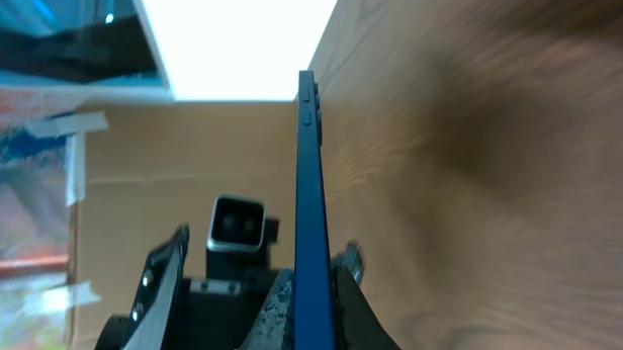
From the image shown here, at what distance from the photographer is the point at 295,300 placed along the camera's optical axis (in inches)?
2.78

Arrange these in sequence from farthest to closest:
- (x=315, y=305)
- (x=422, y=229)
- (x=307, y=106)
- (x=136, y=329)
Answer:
(x=422, y=229)
(x=136, y=329)
(x=307, y=106)
(x=315, y=305)

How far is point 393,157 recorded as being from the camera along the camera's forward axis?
44.1 centimetres

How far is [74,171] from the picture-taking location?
0.81m

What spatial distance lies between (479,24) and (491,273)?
218 millimetres

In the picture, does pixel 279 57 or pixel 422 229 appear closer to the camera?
pixel 422 229

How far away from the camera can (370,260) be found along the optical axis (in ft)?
1.73

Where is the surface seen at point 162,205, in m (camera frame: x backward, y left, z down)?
(-0.837, 0.386, 0.080)

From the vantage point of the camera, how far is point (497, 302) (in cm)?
28.4

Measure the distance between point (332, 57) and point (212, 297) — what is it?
550 mm

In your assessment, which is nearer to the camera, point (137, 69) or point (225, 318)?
point (225, 318)

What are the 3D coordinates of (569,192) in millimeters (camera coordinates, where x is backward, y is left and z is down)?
(-220, -172, 12)

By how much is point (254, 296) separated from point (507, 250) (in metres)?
0.21

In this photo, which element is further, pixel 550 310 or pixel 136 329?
pixel 550 310

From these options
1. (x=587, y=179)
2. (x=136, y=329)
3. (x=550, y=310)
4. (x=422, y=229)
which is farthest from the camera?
(x=422, y=229)

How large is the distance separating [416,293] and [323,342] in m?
0.38

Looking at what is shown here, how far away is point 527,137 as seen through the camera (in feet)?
0.82

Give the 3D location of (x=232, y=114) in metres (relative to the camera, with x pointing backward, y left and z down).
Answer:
(-0.936, 0.228, -0.172)

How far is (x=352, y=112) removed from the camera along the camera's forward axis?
574 millimetres

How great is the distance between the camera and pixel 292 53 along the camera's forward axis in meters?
0.76

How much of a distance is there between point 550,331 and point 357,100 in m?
0.40

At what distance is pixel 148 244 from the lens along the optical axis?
0.81 meters

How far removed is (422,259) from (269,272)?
213mm
